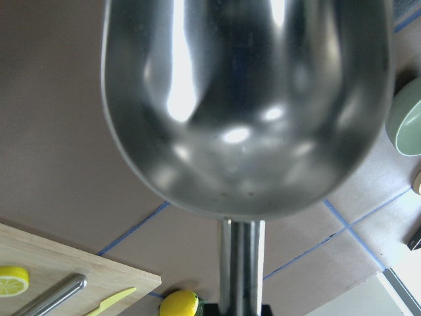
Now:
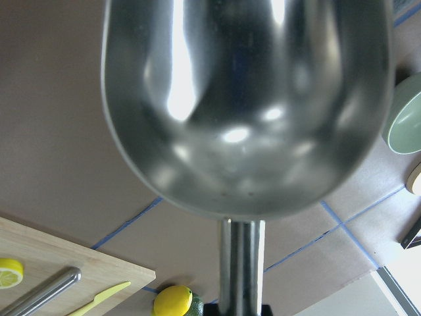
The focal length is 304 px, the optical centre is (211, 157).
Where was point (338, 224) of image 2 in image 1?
[344, 226]
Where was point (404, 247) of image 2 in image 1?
[410, 249]
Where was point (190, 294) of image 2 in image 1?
[196, 299]
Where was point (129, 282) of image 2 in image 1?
[134, 287]
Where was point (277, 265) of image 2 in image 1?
[283, 269]
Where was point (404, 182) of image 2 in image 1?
[410, 184]
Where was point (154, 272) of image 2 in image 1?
[159, 277]
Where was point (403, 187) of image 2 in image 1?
[410, 188]
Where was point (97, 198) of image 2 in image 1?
[102, 204]
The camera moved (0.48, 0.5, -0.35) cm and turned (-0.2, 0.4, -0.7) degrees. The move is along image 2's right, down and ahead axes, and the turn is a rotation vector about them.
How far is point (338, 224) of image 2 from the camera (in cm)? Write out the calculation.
Match in image 1: (344, 226)
Lens distortion: small
With the camera's turn undone = (344, 226) rotated by (0.2, -0.4, 0.7) degrees = (341, 226)
Parallax in x = 341 − 338 = 3 px, too small to triangulate
Depth by eye ≈ 68.8 cm
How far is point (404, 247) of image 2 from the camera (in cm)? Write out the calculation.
Match in image 1: (410, 249)
Lens distortion: small
With the camera's turn undone = (410, 249) rotated by (0.2, -0.4, 0.7) degrees = (406, 250)
Parallax in y = 250 − 247 = 3 px, too small to triangulate
Depth by eye ≈ 87.5 cm
